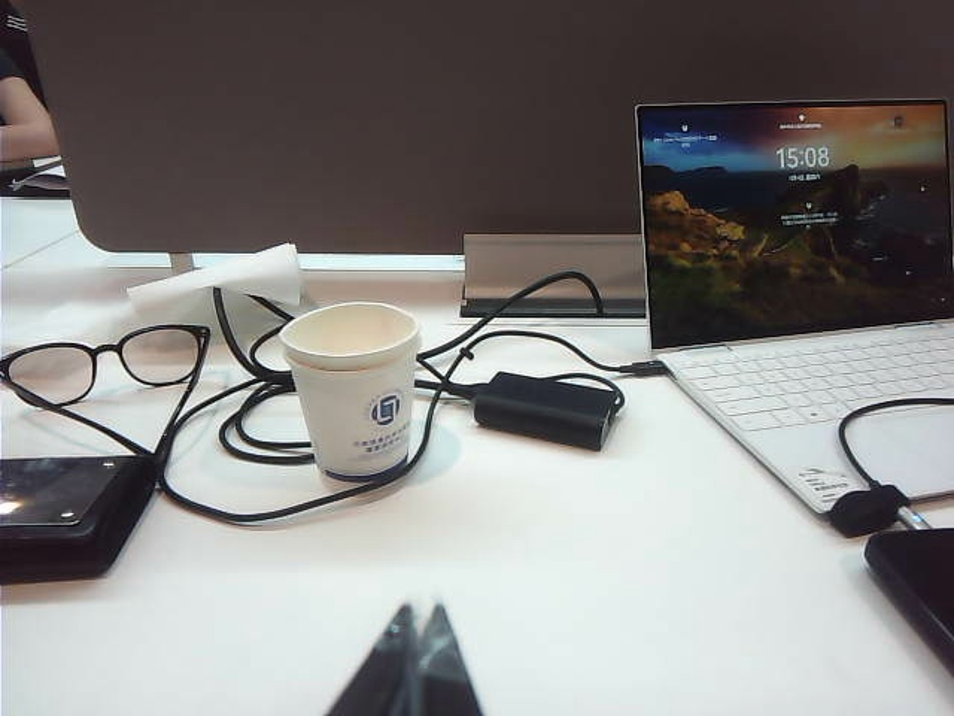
Would a ruler show the paper cup located at [352, 390] as wider than 9cm?
Nope

Okay, and how long is the paper cup located at [352, 390]?
10.0cm

Estimate how far the charger plug located at [866, 509] lies from the paper cup located at [352, 390] in the physical scene.
27.9cm

